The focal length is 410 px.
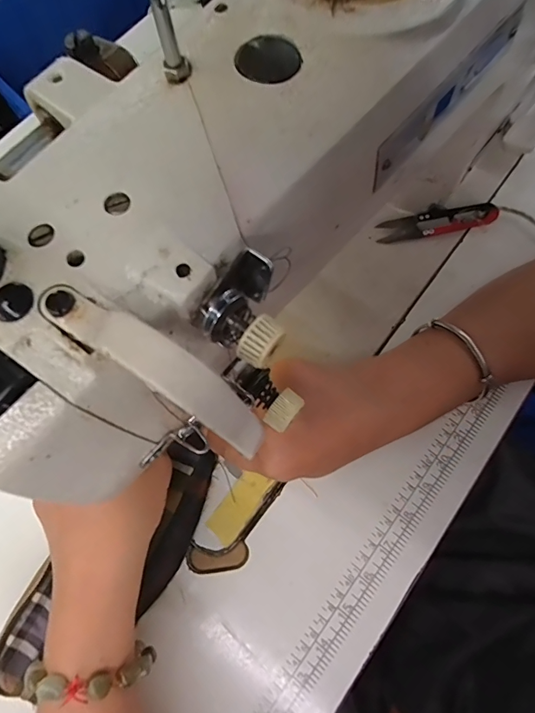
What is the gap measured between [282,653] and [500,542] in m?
0.29

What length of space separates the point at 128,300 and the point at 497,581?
480 mm

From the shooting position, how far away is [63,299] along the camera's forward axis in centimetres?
10.9

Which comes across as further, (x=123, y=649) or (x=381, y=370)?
(x=381, y=370)

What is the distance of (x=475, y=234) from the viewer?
365mm

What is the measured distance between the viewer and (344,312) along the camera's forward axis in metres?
0.35

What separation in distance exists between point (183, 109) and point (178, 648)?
1.041 ft

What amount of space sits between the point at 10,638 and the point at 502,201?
494mm

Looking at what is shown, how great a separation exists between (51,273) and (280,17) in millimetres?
116

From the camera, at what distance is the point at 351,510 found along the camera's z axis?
302 mm

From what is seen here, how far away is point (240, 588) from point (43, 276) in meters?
0.26

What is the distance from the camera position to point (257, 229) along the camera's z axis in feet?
0.42

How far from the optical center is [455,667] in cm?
36.6

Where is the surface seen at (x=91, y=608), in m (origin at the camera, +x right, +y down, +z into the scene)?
(-0.091, 0.130, 0.214)

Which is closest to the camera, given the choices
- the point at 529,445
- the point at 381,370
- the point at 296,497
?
the point at 381,370

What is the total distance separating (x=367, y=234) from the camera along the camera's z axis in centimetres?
36.4

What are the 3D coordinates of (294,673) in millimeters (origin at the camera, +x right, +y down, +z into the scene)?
(18, 210, 274)

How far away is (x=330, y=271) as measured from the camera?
358 mm

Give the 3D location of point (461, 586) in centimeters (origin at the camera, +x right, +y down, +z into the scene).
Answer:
(20.2, 23.9, 42.8)

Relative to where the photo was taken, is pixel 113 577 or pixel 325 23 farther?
pixel 113 577

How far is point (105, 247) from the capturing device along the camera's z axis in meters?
0.12

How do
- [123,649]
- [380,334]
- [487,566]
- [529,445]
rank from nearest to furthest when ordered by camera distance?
[123,649]
[380,334]
[487,566]
[529,445]

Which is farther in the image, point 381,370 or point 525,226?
point 525,226
